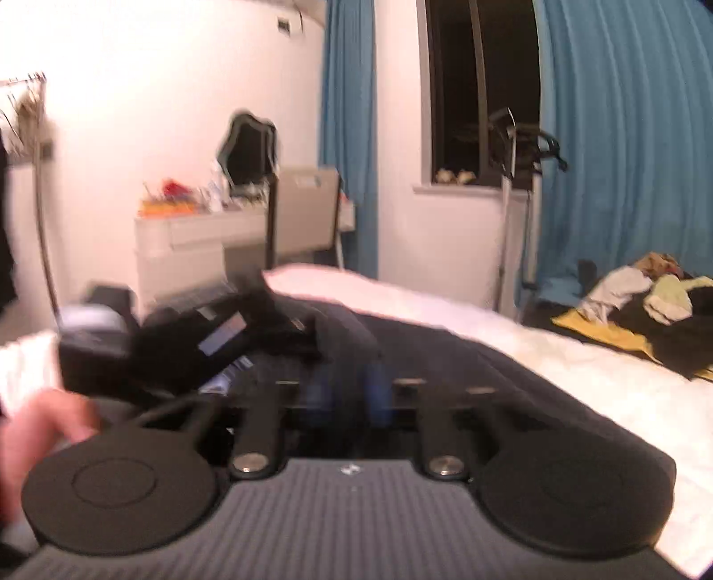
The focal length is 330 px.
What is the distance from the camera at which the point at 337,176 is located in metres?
1.322

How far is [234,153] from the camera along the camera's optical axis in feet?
5.050

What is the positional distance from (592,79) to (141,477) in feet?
5.216

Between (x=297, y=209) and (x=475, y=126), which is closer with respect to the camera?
(x=297, y=209)

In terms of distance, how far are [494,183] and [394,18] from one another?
1.166 metres

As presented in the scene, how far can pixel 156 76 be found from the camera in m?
1.153

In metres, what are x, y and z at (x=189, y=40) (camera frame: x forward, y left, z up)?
(1.193, 0.832, 1.278)

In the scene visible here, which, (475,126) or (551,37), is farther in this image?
(475,126)

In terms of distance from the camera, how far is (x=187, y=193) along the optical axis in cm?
126.2

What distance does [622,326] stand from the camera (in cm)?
74.0

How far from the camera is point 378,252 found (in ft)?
6.487

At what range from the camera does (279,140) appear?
1.755m

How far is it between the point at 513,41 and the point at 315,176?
4.077 ft

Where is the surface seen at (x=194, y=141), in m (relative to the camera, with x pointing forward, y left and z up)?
(1.396, 0.775, 0.735)

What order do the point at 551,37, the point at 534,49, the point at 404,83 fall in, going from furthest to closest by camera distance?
1. the point at 404,83
2. the point at 534,49
3. the point at 551,37

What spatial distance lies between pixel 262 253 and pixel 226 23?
4.387 ft

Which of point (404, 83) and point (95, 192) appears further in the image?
point (404, 83)

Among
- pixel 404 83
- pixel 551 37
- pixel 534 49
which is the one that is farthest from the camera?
pixel 404 83

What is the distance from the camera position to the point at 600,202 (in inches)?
40.59

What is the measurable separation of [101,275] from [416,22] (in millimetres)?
2114

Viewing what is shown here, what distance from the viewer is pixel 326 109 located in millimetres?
1836

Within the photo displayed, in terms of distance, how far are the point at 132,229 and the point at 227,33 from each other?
1.168 meters

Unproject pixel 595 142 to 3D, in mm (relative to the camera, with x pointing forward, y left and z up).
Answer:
(968, -979, 593)
